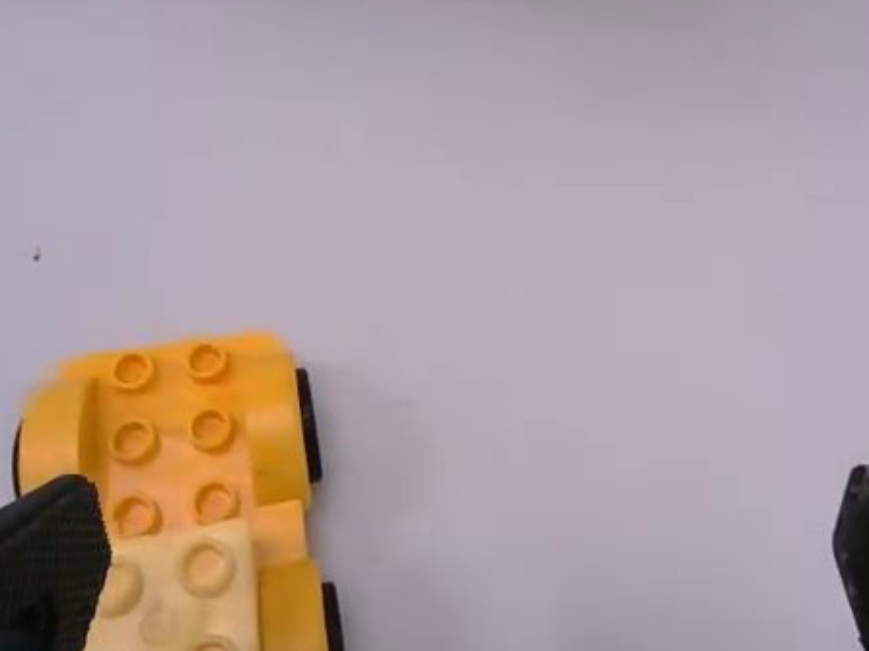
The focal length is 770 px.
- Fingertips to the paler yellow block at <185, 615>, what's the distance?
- roughly 7.0 centimetres
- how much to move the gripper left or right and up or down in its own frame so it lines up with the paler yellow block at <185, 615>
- 4.9 centimetres left, 4.5 centimetres down
